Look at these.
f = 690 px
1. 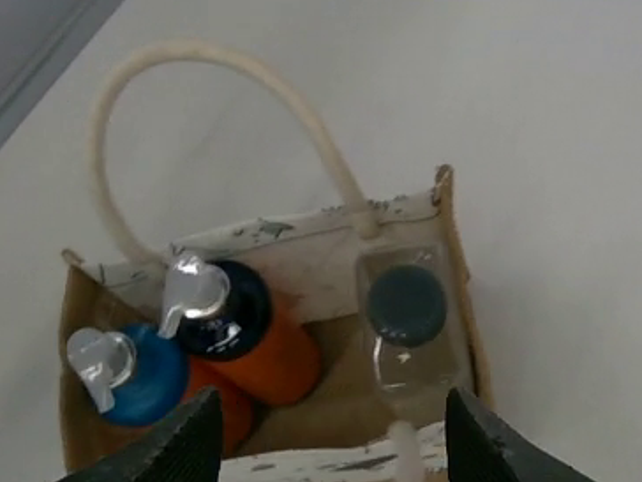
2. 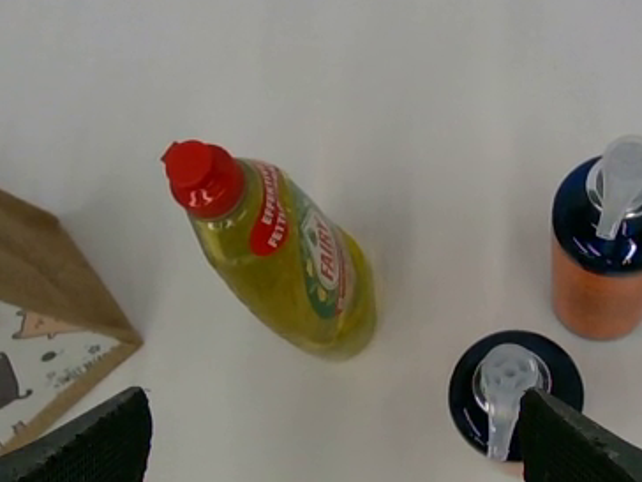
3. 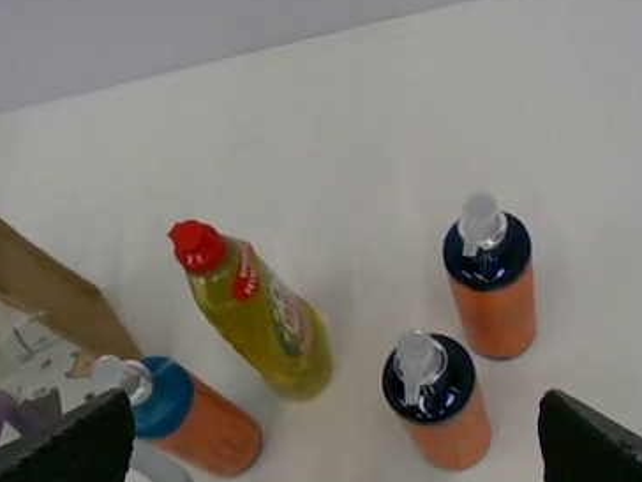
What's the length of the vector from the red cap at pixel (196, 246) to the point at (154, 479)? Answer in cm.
19.4
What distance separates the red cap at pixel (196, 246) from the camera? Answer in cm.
40.8
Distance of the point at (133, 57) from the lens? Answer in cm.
78.6
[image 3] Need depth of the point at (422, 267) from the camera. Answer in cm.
58.4
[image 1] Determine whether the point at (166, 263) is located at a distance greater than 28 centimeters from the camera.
yes
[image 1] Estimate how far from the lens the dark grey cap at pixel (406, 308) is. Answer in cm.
29.8
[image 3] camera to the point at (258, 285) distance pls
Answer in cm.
44.8
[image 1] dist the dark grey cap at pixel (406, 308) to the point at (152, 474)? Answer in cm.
21.2
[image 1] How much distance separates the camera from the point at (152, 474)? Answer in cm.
9.6
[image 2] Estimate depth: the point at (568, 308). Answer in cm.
36.8
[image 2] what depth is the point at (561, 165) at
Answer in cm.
44.8
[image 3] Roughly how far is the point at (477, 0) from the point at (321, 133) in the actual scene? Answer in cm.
21.2
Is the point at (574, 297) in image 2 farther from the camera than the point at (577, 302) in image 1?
no
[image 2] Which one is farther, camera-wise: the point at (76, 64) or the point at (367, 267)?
point at (76, 64)
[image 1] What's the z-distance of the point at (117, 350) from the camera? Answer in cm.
33.2
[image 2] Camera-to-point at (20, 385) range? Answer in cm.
46.5
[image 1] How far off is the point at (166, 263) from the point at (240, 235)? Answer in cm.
4.4
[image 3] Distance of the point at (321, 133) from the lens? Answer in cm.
69.1
